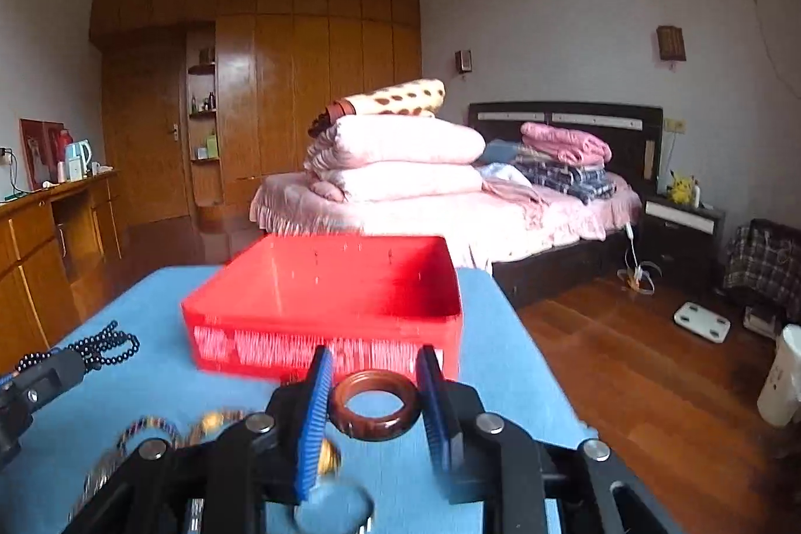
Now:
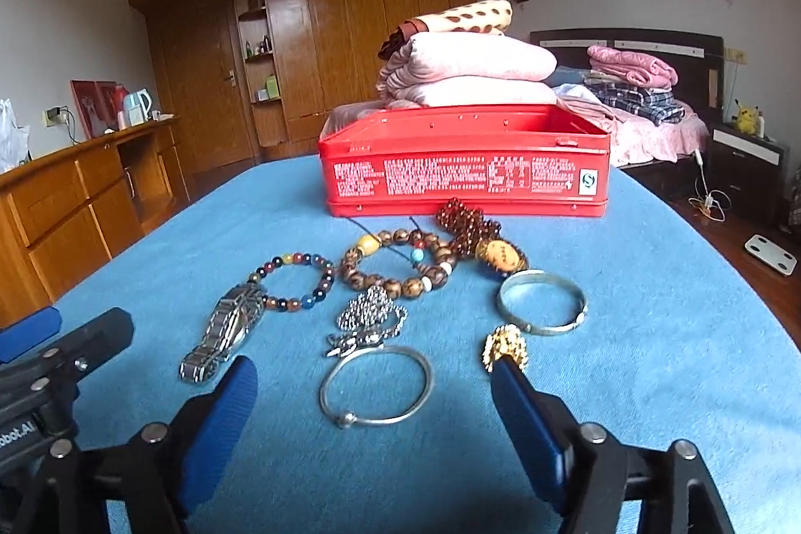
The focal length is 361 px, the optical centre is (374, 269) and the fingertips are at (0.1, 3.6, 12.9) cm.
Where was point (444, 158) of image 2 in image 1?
[286, 336]
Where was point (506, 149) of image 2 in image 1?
[346, 332]
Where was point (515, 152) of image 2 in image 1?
[355, 335]
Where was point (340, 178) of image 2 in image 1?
[200, 339]
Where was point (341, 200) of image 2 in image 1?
[203, 357]
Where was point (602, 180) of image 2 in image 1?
[448, 354]
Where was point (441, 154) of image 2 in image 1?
[284, 333]
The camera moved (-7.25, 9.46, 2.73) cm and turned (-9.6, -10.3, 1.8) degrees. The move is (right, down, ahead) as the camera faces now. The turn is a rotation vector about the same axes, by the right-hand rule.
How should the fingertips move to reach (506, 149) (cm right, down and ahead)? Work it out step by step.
Match in image 1: (346, 332)
Lens distortion: too large to triangulate
Estimated depth ~ 25.0 cm
Right of the camera ~ 10.0 cm
Down from the camera ~ -9.1 cm
Offset = (right, down, depth) - fingertips = (10.0, -9.1, 25.0) - (0.1, 3.6, 12.9) = (9.9, -12.7, 12.1) cm
Between the fingers? no
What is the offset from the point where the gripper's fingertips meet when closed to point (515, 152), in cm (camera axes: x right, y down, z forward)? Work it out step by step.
Match in image 1: (355, 335)
Lens distortion: too large to triangulate
Estimated depth ~ 25.0 cm
Right of the camera ~ 10.8 cm
Down from the camera ~ -8.9 cm
Offset = (right, down, depth) - fingertips = (10.8, -8.9, 25.0) - (0.1, 3.6, 12.9) = (10.7, -12.5, 12.1) cm
Between the fingers? no
